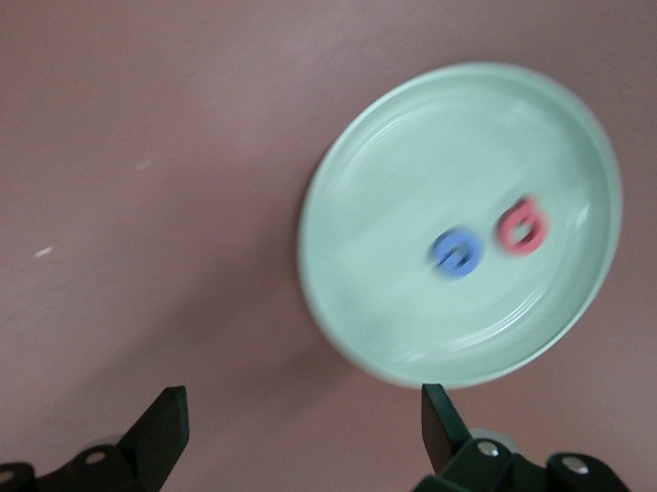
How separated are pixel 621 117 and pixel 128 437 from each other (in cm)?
31.7

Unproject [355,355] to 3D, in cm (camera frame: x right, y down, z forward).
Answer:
(1.5, 6.7, 24.7)

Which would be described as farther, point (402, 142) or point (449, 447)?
point (402, 142)

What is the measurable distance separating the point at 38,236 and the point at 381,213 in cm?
20.7

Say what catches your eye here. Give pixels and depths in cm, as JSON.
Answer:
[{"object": "blue letter", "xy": [456, 251], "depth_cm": 25.8}, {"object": "red letter", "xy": [523, 228], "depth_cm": 26.1}, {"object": "mint green plate", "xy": [411, 174], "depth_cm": 24.6}]

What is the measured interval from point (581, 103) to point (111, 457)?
300mm

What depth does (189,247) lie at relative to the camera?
0.245 meters

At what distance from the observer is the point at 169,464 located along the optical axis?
131 mm

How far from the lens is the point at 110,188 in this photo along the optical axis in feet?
0.758

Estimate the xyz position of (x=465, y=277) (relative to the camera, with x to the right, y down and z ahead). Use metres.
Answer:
(0.091, 0.020, 0.268)

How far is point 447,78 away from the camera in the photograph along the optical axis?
215mm

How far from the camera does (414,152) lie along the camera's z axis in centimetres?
24.2

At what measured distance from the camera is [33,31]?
207mm

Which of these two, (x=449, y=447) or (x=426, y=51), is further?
(x=426, y=51)

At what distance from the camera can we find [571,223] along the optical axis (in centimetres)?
26.0

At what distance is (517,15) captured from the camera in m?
0.232

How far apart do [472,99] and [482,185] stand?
0.174 feet

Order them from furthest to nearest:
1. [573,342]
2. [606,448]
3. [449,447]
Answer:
[606,448] > [573,342] > [449,447]
